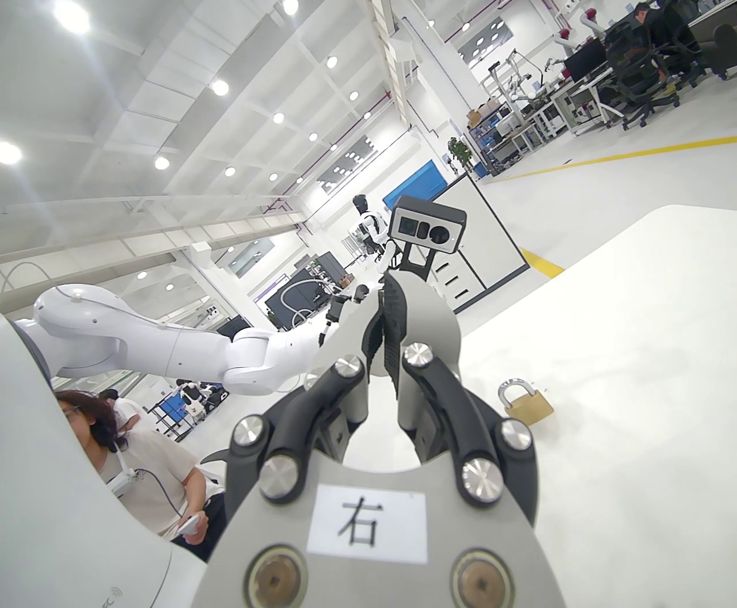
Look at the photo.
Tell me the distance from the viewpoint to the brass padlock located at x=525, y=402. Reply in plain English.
Measured from the camera, the brass padlock located at x=525, y=402 is 30.0 centimeters away.
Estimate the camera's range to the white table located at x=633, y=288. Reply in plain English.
The white table located at x=633, y=288 has a depth from the camera of 34.6 centimeters.
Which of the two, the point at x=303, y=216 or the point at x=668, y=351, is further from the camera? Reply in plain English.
Comparing the point at x=668, y=351 and the point at x=303, y=216, the more distant object is the point at x=303, y=216.
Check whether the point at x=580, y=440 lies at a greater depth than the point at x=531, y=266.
No
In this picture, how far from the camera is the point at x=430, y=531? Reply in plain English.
The point at x=430, y=531 appears at a camera distance of 4.9 centimeters.
